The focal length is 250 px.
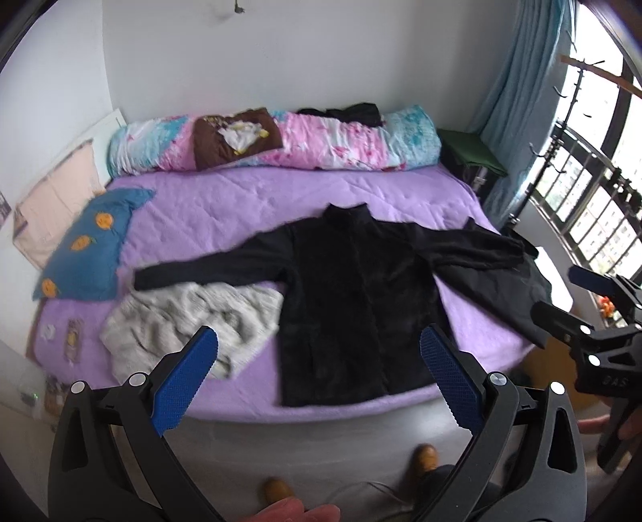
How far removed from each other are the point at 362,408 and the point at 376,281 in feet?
1.330

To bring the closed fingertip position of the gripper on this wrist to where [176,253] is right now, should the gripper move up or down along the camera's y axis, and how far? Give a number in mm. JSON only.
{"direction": "up", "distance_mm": 66}

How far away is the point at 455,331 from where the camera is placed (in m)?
0.688

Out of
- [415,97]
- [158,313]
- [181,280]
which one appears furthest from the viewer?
[415,97]

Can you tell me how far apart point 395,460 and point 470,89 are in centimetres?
224.0

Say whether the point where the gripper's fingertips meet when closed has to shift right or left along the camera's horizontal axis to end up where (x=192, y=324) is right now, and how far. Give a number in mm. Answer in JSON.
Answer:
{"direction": "left", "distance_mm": 302}

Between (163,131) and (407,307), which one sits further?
(163,131)

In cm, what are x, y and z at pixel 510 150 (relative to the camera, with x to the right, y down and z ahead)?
(120.6, -70.0, 107.1)

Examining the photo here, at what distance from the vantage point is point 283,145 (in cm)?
107.0

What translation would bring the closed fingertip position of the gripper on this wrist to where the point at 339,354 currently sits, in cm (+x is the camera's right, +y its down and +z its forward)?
(6.0, 21.8, 50.9)

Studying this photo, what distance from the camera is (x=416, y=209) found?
107.6 cm

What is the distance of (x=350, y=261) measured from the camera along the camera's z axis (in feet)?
2.745

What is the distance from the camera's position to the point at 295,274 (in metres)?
0.760

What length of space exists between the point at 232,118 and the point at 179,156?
1.148ft

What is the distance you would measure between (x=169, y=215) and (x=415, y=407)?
1399 mm

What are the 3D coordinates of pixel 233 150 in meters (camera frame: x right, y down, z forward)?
(-0.401, -0.534, 1.045)

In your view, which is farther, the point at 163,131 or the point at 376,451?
the point at 163,131

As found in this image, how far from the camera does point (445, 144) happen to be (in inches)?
52.35

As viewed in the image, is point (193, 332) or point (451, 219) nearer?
point (193, 332)

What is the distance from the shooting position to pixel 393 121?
4.028 feet

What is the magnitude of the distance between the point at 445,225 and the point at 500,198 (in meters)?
0.683

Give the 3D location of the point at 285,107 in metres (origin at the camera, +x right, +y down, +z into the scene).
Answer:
(-0.198, -0.948, 1.295)

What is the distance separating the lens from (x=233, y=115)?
1133 mm

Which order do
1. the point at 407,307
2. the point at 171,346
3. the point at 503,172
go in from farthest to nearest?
the point at 503,172 → the point at 407,307 → the point at 171,346

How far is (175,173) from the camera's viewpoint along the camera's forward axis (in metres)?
1.109

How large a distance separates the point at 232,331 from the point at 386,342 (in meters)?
0.428

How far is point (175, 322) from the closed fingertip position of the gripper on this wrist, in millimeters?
540
